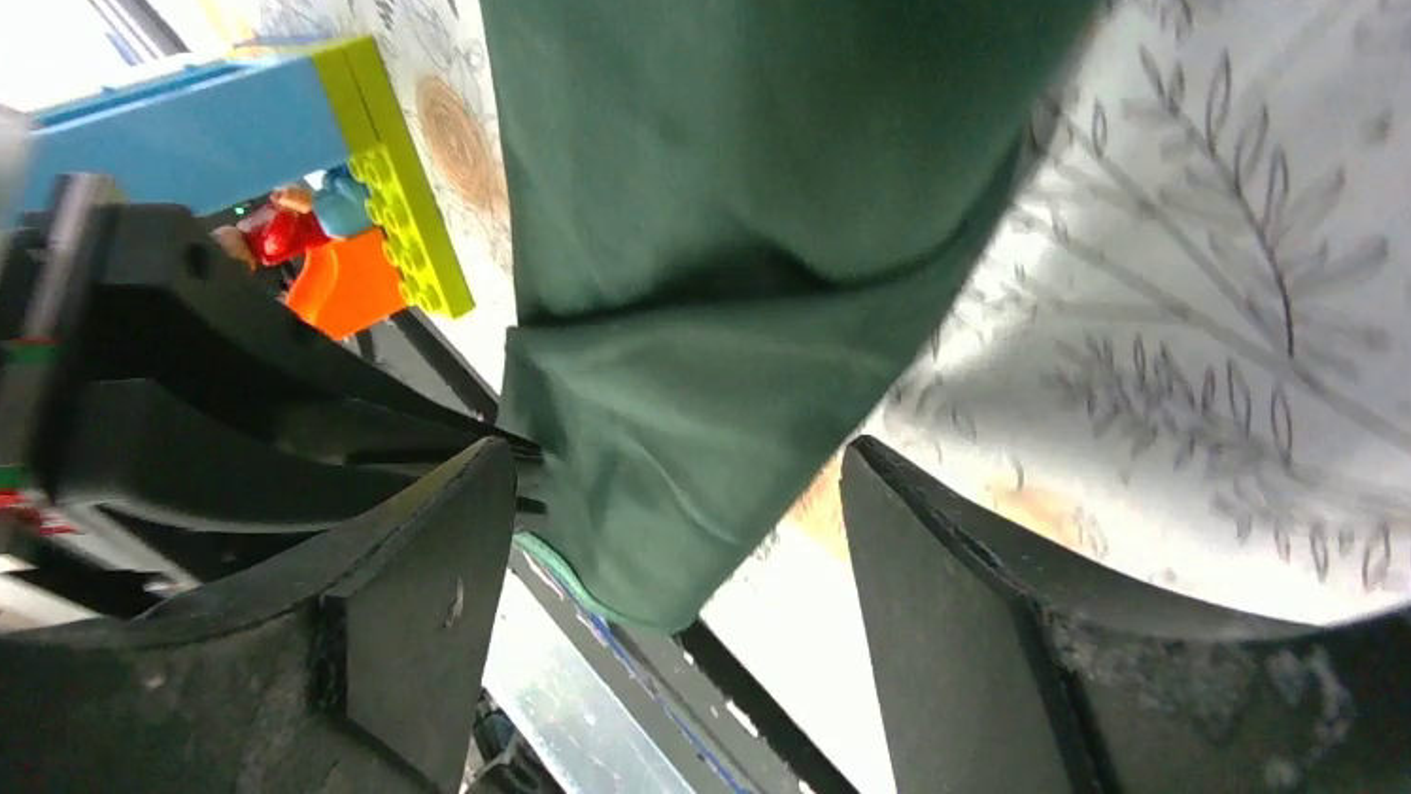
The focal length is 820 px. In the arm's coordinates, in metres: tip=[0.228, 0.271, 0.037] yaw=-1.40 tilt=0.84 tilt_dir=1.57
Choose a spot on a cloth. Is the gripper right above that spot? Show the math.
Cloth: pixel (777, 48)
Going straight down, the gripper lands at: (740, 406)
Error right in the image: about -0.005 m (measured parallel to the ground, though from here the point appears right of the landing spot)
Error up in the image: about 0.066 m
Image right, in the arm's axes = (cos(yaw), sin(yaw)) = (cos(-1.40), sin(-1.40)) = (0.170, -0.985)
Image up, in the arm's axes = (-sin(yaw), cos(yaw)) = (0.985, 0.170)
Move = error right * image right + error up * image up = -0.005 * (0.170, -0.985) + 0.066 * (0.985, 0.170) = (0.064, 0.016) m
New position = tip + move = (0.228, 0.271) + (0.064, 0.016) = (0.292, 0.287) m
Distance to move = sqrt(0.064^2 + 0.016^2) = 0.066 m
Lined up (within 0.02 m)? 0.066 >= 0.02, so no
